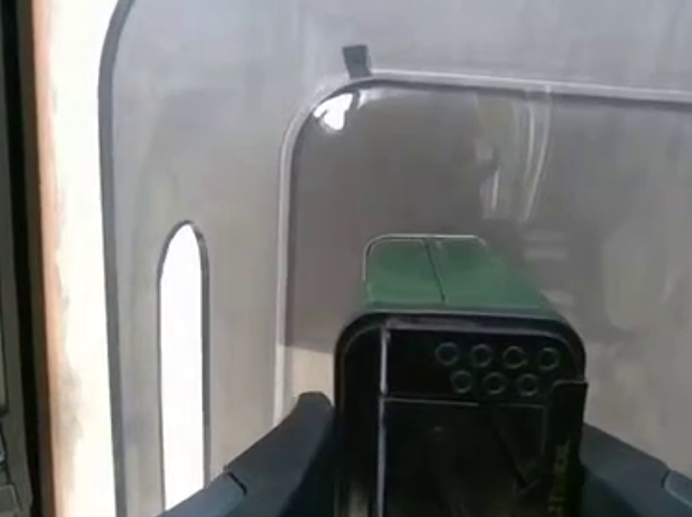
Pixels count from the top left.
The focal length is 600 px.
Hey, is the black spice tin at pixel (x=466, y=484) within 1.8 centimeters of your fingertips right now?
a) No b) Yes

a) No

